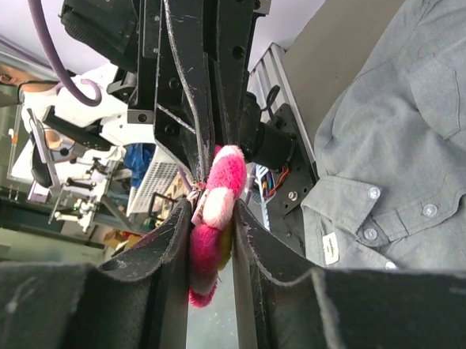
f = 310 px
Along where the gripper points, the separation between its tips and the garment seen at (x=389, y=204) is 8 cm.
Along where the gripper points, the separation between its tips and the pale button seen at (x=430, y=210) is 6 cm.
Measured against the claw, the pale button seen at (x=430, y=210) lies right.
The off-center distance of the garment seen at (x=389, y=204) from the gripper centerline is 17 cm to the right.
